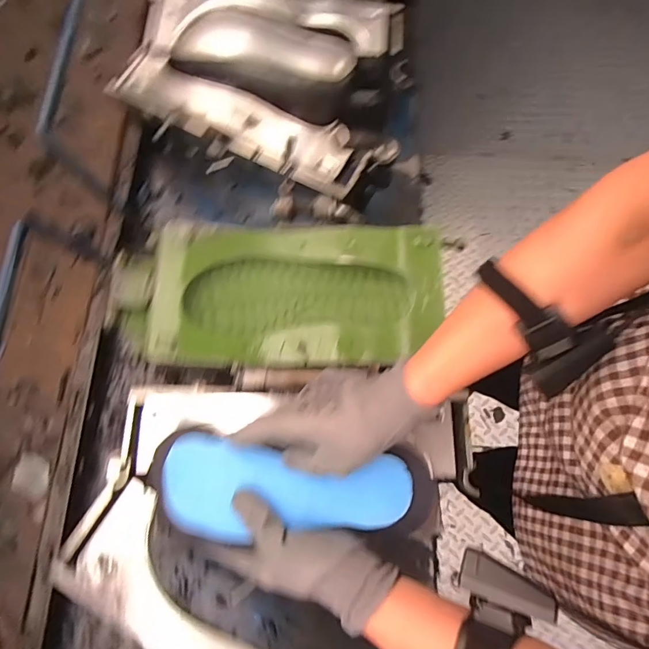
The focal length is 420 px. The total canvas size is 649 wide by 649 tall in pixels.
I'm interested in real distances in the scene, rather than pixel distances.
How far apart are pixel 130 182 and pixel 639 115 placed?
187.4cm

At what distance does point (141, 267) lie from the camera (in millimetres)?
503

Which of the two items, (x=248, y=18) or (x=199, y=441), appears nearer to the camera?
(x=199, y=441)

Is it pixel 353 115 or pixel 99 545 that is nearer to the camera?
pixel 99 545

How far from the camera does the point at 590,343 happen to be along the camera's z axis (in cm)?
34.4

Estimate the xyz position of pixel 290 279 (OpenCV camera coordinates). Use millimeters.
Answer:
(-42, -56, 530)

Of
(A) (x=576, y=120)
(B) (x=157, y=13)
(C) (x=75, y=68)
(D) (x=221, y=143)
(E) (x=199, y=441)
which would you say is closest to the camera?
(E) (x=199, y=441)

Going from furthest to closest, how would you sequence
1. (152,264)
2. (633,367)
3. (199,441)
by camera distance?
1. (152,264)
2. (199,441)
3. (633,367)

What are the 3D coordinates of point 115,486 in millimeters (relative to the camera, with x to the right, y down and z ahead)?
(-223, 173, 450)

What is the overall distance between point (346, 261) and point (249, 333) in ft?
0.479

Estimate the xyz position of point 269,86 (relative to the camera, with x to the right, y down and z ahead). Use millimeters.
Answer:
(-80, -347, 615)

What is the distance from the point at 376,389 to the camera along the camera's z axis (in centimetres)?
37.8

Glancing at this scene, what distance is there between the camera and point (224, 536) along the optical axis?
0.396 m

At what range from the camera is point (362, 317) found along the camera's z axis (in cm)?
52.4

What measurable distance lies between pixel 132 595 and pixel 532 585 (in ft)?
1.183

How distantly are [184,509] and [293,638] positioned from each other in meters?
0.268

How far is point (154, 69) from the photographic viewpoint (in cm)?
60.4

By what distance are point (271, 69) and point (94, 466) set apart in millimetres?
605

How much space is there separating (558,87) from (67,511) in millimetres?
2057

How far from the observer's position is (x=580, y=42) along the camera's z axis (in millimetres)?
1662

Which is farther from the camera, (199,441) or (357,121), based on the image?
(357,121)

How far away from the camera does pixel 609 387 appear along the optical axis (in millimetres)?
362

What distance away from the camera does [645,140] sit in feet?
5.185
